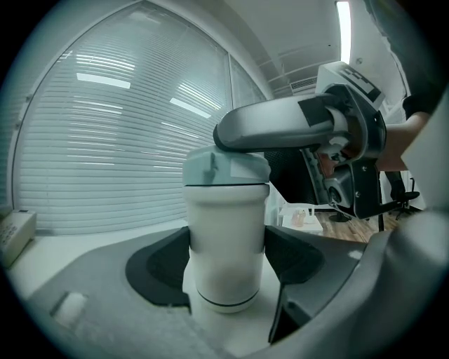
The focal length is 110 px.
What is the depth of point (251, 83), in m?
1.236
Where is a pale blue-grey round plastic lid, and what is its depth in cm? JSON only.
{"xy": [226, 169], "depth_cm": 6.4}
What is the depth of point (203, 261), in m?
0.071
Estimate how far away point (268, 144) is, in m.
0.064
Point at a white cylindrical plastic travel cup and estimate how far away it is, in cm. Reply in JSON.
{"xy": [224, 211], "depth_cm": 6.4}
